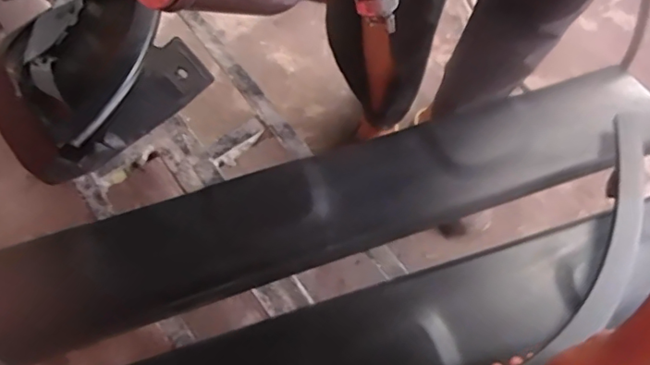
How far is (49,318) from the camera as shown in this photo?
0.589 meters

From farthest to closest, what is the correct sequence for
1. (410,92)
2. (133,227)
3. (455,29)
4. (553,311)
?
(455,29)
(410,92)
(133,227)
(553,311)

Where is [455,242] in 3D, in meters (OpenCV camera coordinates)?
(0.237, 0.109, 0.966)

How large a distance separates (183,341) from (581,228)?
47.2cm

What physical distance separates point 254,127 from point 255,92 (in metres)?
0.046

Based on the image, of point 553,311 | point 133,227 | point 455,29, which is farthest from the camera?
point 455,29

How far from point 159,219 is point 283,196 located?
14.8 centimetres

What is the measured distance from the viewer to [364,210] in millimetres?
626

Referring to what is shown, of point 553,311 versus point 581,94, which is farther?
point 581,94

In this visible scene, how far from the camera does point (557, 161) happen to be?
0.655 m

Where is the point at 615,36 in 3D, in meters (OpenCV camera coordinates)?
(0.645, -0.323, 1.191)

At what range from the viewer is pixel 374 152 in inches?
26.06

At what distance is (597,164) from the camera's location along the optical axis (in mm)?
660

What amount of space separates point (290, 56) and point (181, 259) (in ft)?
2.119

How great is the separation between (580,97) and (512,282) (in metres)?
0.270

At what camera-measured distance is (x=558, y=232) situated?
62.6cm

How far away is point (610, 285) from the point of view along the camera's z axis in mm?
538

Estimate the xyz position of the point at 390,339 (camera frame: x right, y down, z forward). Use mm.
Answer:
(69, 164, 556)

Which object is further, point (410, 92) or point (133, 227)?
point (410, 92)

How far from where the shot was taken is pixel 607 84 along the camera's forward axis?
69.1 centimetres

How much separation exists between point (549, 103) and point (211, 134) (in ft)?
2.219

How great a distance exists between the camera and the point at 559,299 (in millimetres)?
575

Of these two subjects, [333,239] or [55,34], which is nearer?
[333,239]
